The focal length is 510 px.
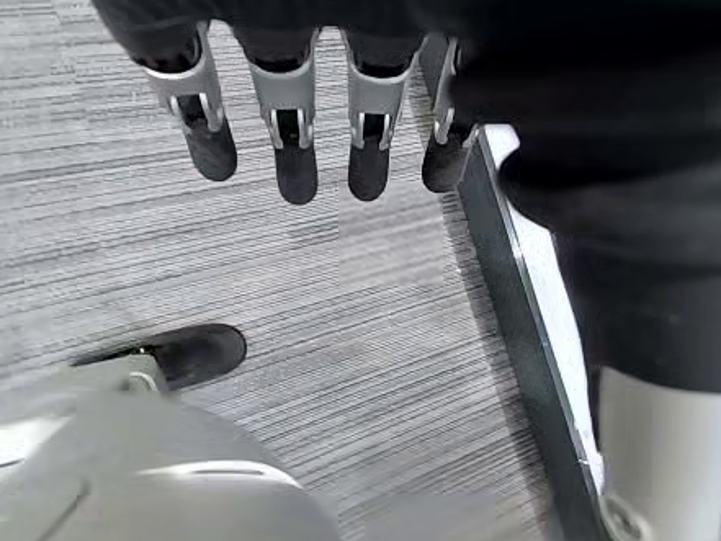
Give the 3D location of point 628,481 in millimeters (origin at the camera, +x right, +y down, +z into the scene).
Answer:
(42, 33, 80)

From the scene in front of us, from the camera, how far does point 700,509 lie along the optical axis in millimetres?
74

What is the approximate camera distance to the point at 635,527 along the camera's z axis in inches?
3.25

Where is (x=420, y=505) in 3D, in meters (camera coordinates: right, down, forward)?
(0.071, 0.278, 0.596)

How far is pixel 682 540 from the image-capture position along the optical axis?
7.8cm

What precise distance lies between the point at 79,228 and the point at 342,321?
29.8 cm

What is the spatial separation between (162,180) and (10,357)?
0.756 feet

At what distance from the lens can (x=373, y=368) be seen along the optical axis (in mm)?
607

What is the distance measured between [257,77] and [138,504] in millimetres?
121

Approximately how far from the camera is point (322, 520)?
5.66 inches

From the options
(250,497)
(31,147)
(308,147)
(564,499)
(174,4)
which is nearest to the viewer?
(174,4)

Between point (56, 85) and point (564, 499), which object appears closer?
point (56, 85)

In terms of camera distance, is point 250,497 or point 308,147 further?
point 308,147

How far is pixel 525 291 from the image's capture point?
1.874 feet

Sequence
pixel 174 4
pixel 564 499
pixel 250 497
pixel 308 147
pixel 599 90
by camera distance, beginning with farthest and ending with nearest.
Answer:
pixel 564 499
pixel 308 147
pixel 250 497
pixel 174 4
pixel 599 90

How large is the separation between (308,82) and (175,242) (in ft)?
1.461

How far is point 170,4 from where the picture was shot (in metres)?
0.075

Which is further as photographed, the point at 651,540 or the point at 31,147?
the point at 31,147

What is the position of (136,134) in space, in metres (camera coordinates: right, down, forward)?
(-0.242, -0.146, 0.554)

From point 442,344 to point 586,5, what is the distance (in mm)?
609

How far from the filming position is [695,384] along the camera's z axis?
0.212ft

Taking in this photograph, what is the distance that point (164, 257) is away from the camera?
547mm

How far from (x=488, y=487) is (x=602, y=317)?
0.629 m
